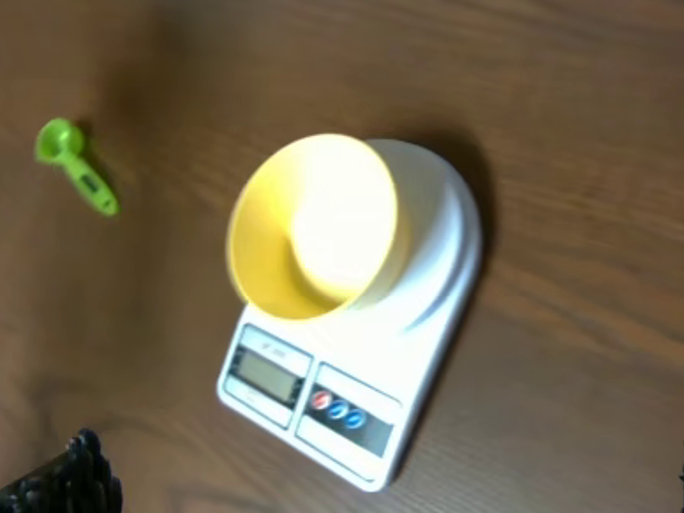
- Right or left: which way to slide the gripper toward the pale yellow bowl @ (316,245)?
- left
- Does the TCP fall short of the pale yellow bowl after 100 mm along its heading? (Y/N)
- Y
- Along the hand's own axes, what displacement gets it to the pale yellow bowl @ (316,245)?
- 47 mm left, 72 mm down, 285 mm forward
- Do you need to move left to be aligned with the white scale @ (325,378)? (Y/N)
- Y
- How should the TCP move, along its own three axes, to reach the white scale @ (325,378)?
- 41 mm left, 152 mm down, 247 mm forward
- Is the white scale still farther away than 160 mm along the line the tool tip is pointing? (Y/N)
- Y
